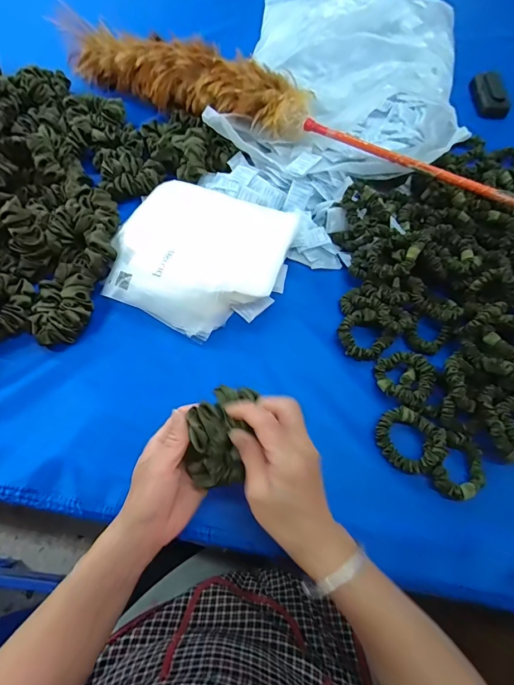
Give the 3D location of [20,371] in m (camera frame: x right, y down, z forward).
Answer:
(-0.293, 0.037, 0.433)

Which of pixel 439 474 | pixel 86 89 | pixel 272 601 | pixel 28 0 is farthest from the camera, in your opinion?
pixel 28 0

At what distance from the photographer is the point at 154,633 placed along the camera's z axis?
1.286 feet

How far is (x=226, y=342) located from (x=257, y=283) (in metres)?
0.08

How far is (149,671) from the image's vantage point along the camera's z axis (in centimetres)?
33.3

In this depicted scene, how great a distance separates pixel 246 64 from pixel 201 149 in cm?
13.9

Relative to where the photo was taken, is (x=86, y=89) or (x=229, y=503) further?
(x=86, y=89)

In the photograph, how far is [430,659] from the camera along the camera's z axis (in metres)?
0.25

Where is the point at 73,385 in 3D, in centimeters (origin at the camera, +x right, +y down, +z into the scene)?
(-22.0, 5.3, 41.8)

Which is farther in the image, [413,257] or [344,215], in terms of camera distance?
[344,215]

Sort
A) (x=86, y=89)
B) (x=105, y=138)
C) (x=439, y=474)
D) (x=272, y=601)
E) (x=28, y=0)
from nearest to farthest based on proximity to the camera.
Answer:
(x=439, y=474) < (x=272, y=601) < (x=105, y=138) < (x=86, y=89) < (x=28, y=0)

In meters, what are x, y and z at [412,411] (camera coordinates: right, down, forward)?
(0.172, 0.077, 0.399)

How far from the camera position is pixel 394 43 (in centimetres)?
70.4

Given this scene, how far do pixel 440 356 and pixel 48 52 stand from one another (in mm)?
1583

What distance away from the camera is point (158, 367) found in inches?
17.23

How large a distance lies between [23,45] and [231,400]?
5.206 feet

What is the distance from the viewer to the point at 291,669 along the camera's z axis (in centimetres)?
36.5

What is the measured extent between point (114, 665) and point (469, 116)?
3.214ft

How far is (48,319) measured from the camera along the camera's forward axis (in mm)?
428

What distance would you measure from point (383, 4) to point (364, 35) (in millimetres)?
111

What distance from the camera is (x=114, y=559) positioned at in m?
0.28

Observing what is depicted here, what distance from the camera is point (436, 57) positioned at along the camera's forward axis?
0.69 m

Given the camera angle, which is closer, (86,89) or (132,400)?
(132,400)
